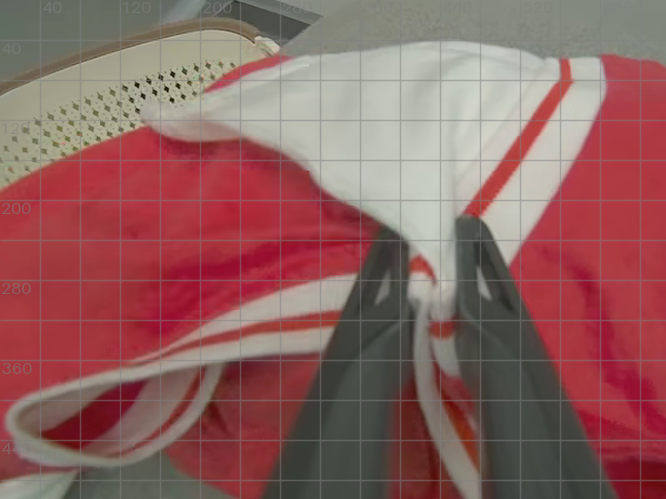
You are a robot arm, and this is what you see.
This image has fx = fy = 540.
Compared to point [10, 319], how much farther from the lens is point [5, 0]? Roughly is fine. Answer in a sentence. Along the depth axis, point [5, 0] lies beyond point [10, 319] by 82 cm.
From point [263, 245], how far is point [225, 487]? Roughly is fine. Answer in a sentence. A string stretched from point [263, 245] to point [225, 487] would measure 7 cm.
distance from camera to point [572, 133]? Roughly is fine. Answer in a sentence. Point [572, 133] is at a depth of 14 cm.
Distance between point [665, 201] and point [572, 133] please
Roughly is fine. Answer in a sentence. From point [665, 201] to point [572, 133] it is 3 cm.
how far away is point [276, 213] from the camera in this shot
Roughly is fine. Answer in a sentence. The camera is separated from point [276, 213] by 15 cm.
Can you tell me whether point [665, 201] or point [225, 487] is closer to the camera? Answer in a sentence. Looking at point [665, 201] and point [225, 487], the camera sits closer to point [665, 201].
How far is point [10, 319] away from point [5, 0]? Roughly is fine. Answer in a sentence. Measured point to point, point [10, 319] and point [5, 0] are 105 cm apart.
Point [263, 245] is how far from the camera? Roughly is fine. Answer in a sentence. The distance from the camera to point [263, 245] is 15 cm.
